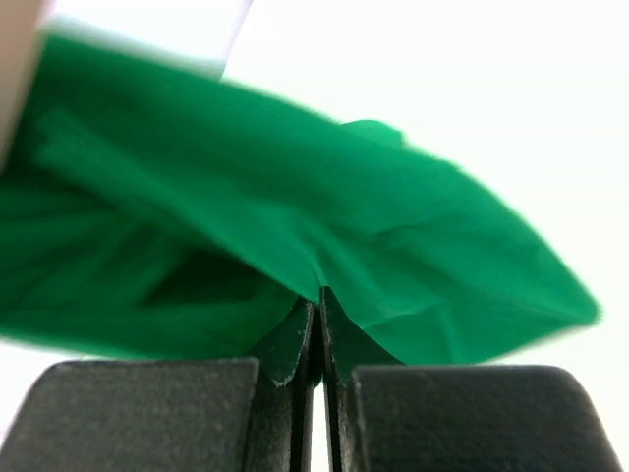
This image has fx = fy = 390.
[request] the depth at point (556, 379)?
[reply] It's 3.4 cm away.
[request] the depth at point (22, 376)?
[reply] It's 64.2 cm away.
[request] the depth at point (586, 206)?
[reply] It's 28.4 cm away.
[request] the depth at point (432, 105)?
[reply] It's 39.2 cm away.
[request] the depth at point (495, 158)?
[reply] It's 33.7 cm away.
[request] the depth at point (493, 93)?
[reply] It's 35.4 cm away.
